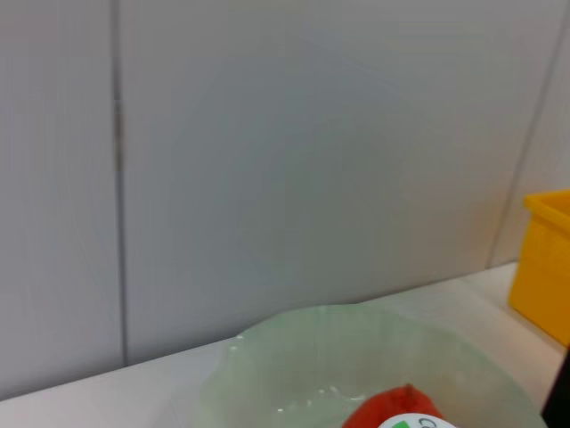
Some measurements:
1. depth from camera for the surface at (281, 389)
About 0.398 m.
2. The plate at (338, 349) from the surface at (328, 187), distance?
About 0.129 m.
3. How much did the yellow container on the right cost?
Can't tell from the photo.
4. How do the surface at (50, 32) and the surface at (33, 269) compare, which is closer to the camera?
The surface at (50, 32).
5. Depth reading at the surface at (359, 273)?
About 0.516 m.
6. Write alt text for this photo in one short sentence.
A red item with a white label sits in a pale green dish on a white surface, with a yellow container to the right.
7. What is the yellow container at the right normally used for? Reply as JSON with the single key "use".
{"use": "holding or storing items"}
